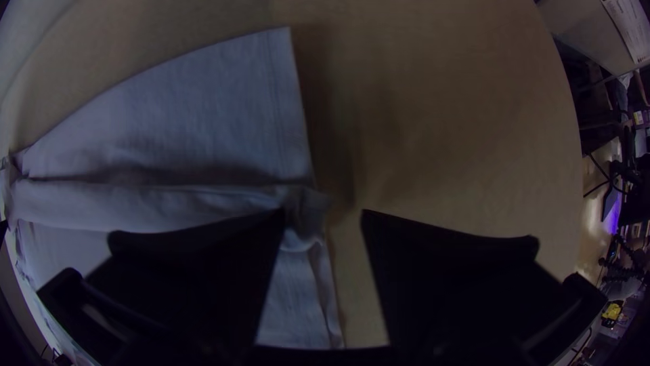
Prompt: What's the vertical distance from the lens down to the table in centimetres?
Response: The camera is at 12.4 cm.

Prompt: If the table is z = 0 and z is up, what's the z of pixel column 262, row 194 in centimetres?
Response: Its height is 2.0 cm.

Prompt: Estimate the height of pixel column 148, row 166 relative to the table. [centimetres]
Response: It's 0.0 cm up.

